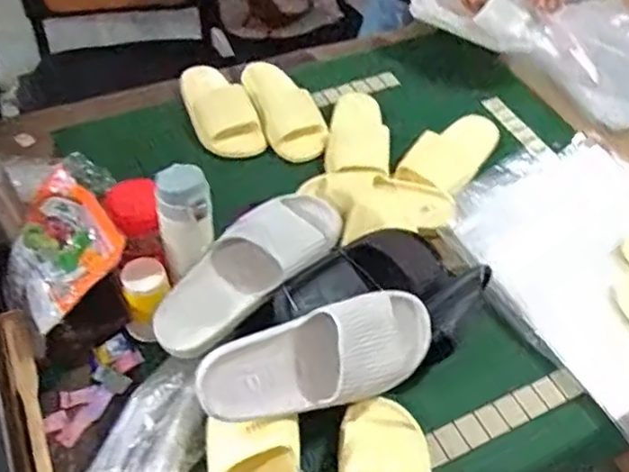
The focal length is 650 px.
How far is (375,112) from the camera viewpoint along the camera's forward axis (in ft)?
3.679

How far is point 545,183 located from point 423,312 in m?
0.450

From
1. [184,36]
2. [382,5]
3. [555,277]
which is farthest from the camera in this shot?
[184,36]

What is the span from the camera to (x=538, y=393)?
0.850 meters

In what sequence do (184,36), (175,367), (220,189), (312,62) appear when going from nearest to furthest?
(175,367)
(220,189)
(312,62)
(184,36)

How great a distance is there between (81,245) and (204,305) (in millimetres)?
168

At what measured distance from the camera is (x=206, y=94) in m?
1.179

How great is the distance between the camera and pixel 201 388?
71.2 centimetres

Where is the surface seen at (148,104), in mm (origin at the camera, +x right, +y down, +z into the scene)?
(-293, -233, 1156)

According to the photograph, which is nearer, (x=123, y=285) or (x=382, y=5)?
(x=123, y=285)

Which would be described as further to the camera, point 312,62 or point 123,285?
point 312,62

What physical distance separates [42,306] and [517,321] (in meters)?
0.612

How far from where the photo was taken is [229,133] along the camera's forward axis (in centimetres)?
111.0

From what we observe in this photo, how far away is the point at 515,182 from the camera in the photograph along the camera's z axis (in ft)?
3.596

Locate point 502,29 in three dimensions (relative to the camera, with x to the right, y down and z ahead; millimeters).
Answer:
(347, -382, 1207)

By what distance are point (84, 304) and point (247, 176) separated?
40.7 cm

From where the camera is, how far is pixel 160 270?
2.707ft

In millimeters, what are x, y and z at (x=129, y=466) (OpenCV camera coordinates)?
(-204, 253, 719)

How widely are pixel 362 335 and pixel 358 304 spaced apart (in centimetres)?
3.7

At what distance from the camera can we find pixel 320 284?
0.802 m

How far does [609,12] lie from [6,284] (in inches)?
51.79

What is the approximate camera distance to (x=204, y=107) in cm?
112.0

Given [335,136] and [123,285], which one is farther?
[335,136]
